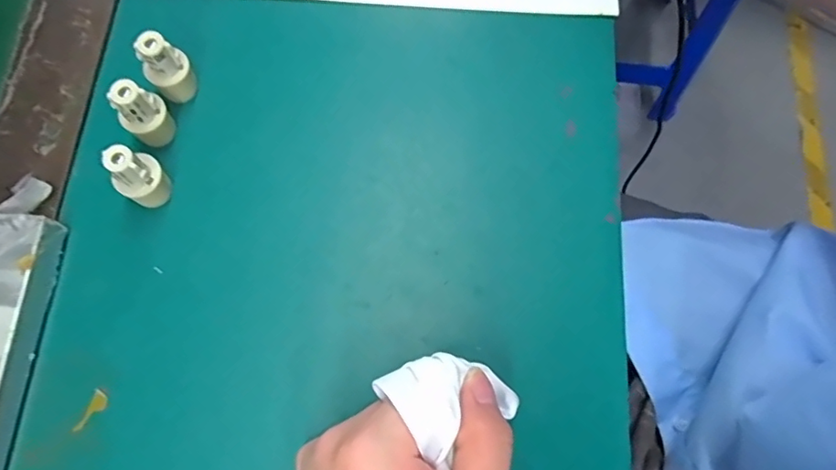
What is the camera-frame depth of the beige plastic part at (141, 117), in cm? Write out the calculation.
Opposite edges: (109, 87), (174, 136)
Physical size across the view ≈ 4.3 cm
Apparent size = √((174 − 109)² + (136 − 87)²) = 81 px
Focal length ≈ 550 px
Depth = focal length × physical size ÷ apparent size = 550 × 4.3 ÷ 81 = 29.2 cm
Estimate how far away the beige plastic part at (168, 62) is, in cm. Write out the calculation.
Opposite edges: (136, 38), (195, 94)
Physical size across the view ≈ 4.4 cm
Apparent size = √((195 − 136)² + (94 − 38)²) = 81 px
Depth = focal length × physical size ÷ apparent size = 550 × 4.4 ÷ 81 = 29.9 cm
